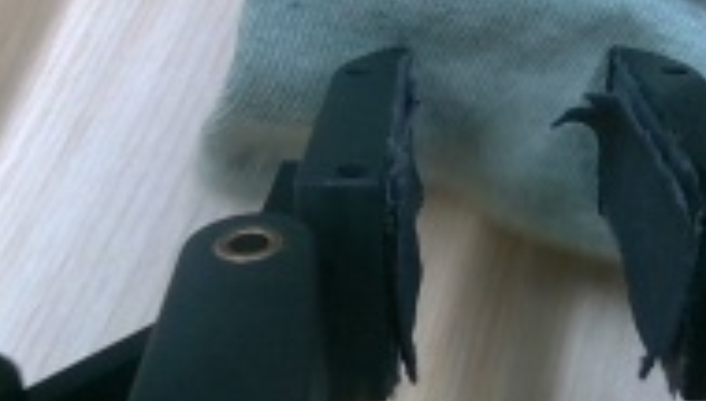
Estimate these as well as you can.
**Which is further off, the spot at pixel <574, 258> or the spot at pixel <432, 146>?**
the spot at pixel <574, 258>

**Which is further off, the spot at pixel <24, 5> or the spot at pixel <406, 94>?**
the spot at pixel <24, 5>

**Which is further off, the spot at pixel <68, 258> or the spot at pixel <291, 61>?**
the spot at pixel <68, 258>

**Find the depth of the spot at pixel <98, 202>.**
14.1cm

**What distance is there between the spot at pixel <24, 5> and the spot at pixel <574, 258>?**
11.0cm

